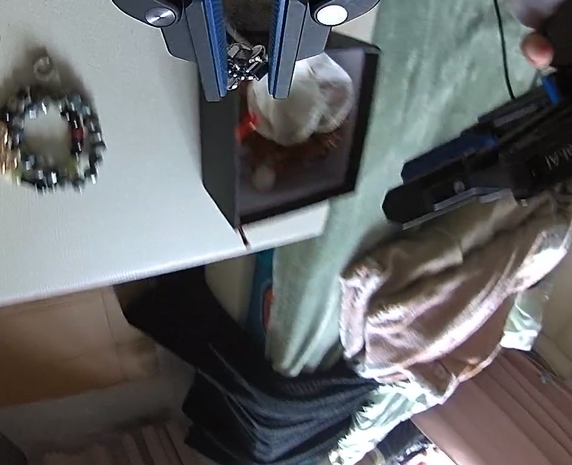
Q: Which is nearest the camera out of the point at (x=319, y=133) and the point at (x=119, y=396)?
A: The point at (x=319, y=133).
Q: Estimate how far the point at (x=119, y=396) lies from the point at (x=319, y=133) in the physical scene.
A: 125.6 centimeters.
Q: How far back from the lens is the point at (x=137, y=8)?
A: 6.4 centimeters.
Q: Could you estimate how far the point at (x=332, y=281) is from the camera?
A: 48.6 centimeters.
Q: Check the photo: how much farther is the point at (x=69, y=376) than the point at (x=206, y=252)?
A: 63.7 centimeters.
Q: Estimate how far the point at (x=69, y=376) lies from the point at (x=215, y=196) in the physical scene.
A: 104.5 centimeters.
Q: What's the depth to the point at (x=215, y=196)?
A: 25.3 centimeters.
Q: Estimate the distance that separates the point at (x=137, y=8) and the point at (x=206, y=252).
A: 26.5 centimeters.
